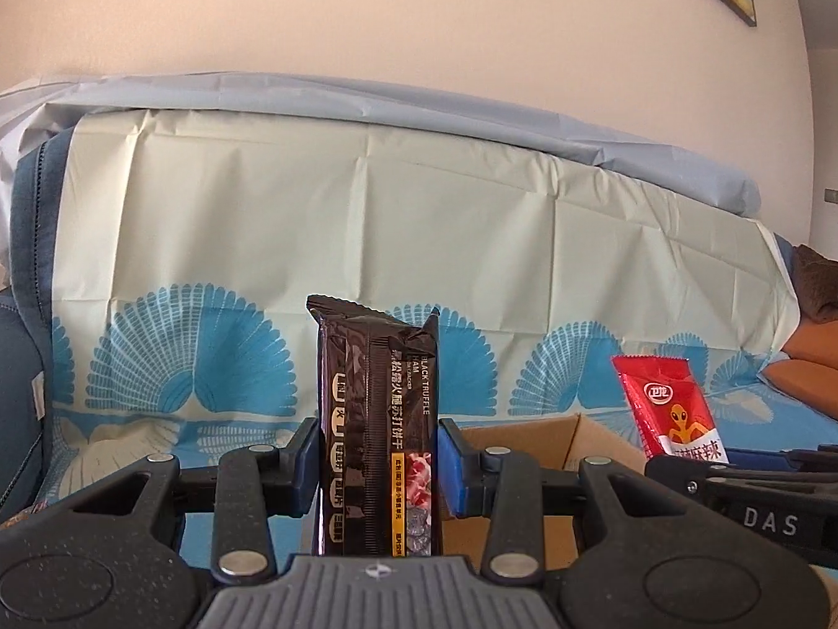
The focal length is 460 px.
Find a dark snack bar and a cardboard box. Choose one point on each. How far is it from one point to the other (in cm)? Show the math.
Dark snack bar: pixel (376, 378), depth: about 15.2 cm
Cardboard box: pixel (558, 441), depth: about 43.5 cm
Difference in the image plane: about 21.1 cm
Depth difference = 43.5 - 15.2 = 28.3 cm
Total distance = sqrt(difference in the image plane^2 + depth difference^2) = sqrt(21.1^2 + 28.3^2) = 35.3 cm
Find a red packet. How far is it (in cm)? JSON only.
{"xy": [665, 400], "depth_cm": 20.0}
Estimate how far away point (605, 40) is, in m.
0.83
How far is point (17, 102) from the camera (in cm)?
47.7
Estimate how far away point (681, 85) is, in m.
0.92
